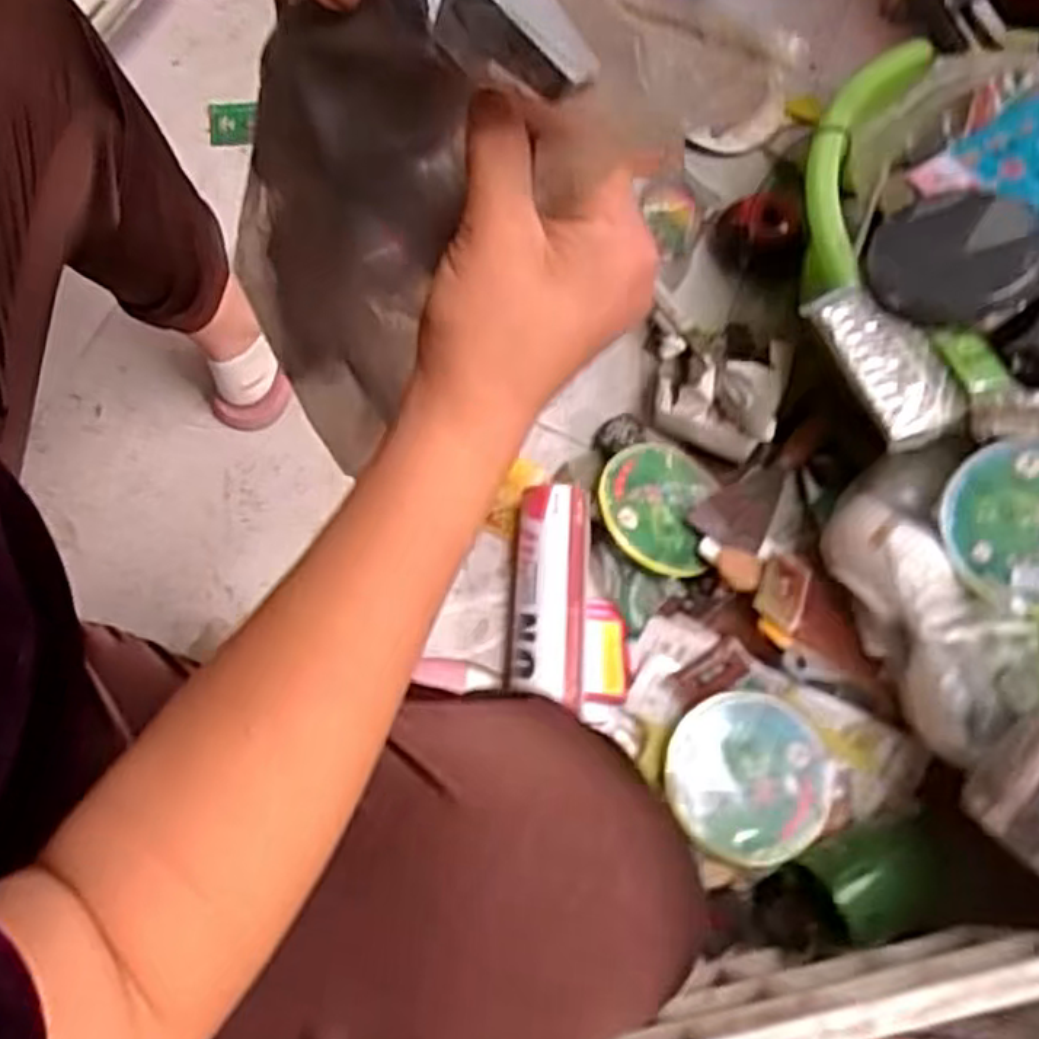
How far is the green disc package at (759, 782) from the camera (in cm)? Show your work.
Opposite edges: (748, 689), (748, 873)
True size ≈ 15.9 cm
Apparent size = 873 - 689 = 184 px
Focal length ≈ 970 px
Distance from the camera = focal length × true size / apparent size = 970 × 15.9 / 184 = 83.8 cm
